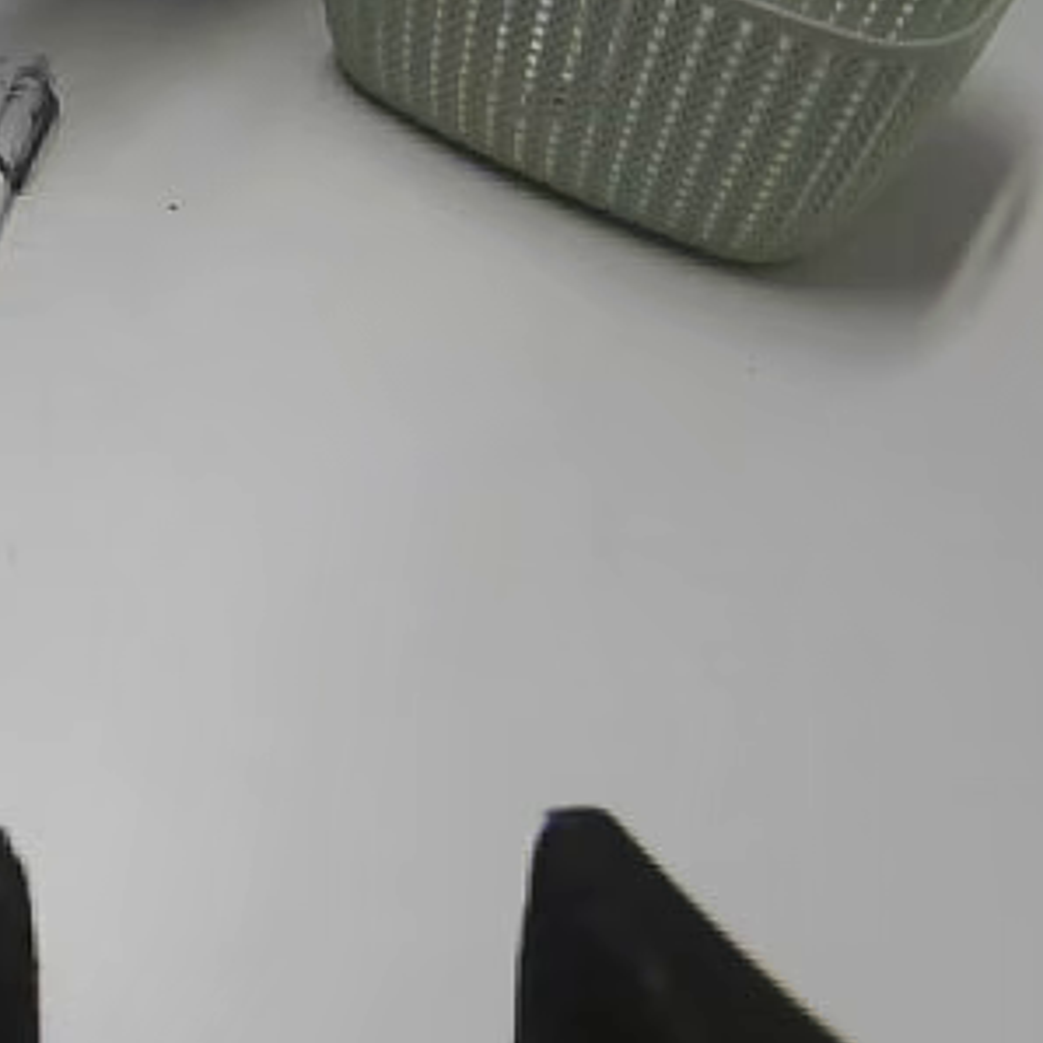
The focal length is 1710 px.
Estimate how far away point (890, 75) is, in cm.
44.5
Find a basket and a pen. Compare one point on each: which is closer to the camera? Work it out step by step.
Basket: at (691, 22), depth ≈ 45.6 cm
Pen: at (29, 110), depth ≈ 52.2 cm
Comparison: 45.6 < 52.2
Closer to the camera: basket
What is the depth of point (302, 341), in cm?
47.9
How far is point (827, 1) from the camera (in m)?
0.57
